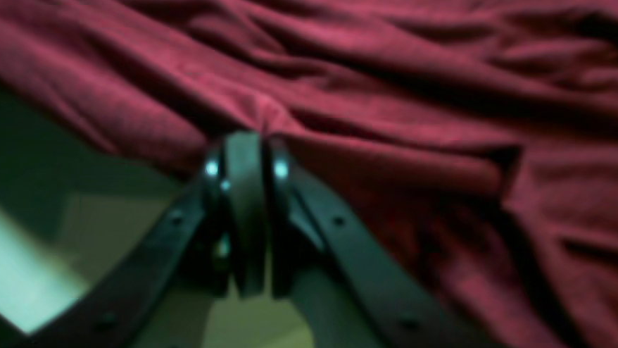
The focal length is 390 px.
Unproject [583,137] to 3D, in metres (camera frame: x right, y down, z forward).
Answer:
(0.142, -0.018, 0.222)

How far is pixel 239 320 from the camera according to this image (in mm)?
180

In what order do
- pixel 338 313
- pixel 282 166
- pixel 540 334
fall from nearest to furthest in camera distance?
1. pixel 338 313
2. pixel 282 166
3. pixel 540 334

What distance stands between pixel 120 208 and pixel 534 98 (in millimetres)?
221

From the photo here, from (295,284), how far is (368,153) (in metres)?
0.098

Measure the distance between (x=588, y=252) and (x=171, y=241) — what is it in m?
0.209

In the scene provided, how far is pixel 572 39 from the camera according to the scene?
0.804 ft

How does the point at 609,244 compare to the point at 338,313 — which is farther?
the point at 609,244

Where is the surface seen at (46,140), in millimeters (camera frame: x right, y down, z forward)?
(-139, -18, 190)

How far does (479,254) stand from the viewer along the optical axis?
0.647 ft

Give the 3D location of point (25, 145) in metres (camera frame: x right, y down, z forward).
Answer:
(-0.150, -0.015, 0.187)

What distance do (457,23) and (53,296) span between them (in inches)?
10.24

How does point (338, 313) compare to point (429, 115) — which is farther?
point (429, 115)

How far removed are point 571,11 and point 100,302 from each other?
290 mm

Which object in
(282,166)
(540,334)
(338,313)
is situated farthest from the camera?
(540,334)

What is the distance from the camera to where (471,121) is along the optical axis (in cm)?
21.8

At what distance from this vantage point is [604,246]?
20.2cm

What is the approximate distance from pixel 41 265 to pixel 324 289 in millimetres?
165

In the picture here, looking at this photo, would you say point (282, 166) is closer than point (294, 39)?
Yes

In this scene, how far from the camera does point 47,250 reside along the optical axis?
0.175 m

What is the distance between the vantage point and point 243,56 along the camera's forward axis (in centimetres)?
20.7

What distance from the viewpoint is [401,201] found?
19.4 cm

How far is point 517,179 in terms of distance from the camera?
8.00 inches
